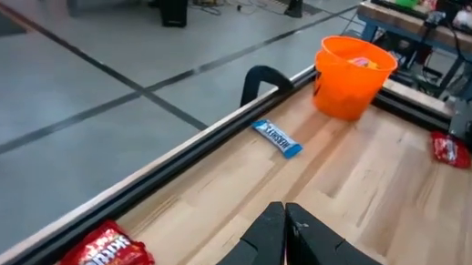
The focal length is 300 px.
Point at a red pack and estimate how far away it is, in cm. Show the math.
Position in the image: (449, 149)
Opposite edges: (432, 144), (470, 157)
Span in the image = √((470 - 432)² + (157 - 144)²) = 40 px
Actual span ≈ 7.4 cm
Depth = focal length × actual span / span in the image = 300 × 7.4 / 40 = 55.5 cm
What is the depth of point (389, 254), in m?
0.365
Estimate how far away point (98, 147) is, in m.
1.618
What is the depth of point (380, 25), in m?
1.490
